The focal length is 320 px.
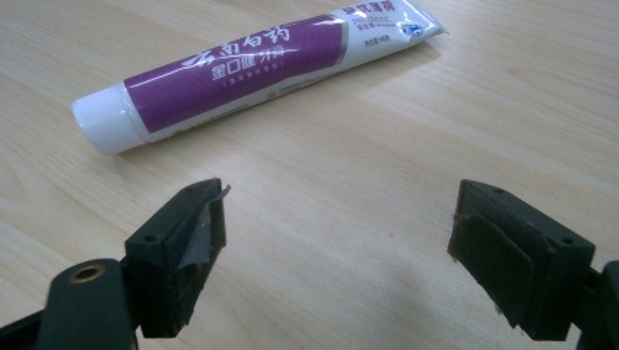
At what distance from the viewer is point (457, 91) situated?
0.177 metres

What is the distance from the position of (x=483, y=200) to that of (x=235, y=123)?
125 mm

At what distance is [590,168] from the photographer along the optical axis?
0.152 m

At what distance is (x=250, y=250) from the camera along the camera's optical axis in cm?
13.5

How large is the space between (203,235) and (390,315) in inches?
3.19

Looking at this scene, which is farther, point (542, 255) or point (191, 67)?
point (191, 67)

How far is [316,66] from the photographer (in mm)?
163

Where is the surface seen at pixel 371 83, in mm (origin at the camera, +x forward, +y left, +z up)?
(181, -36, 52)

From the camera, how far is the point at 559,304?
0.065 metres

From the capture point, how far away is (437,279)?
0.128m

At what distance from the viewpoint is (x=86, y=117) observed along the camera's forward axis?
0.132 m

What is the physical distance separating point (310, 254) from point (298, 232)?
0.011m

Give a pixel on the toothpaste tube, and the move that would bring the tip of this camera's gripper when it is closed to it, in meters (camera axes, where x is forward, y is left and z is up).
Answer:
(248, 61), offset (0.036, 0.037, 0.060)

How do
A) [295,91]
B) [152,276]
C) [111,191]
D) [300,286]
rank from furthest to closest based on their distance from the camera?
[295,91]
[111,191]
[300,286]
[152,276]

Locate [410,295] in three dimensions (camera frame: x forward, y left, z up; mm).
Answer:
(125, -40, -48)

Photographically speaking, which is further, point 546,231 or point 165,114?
point 165,114

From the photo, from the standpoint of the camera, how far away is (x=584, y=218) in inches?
5.53
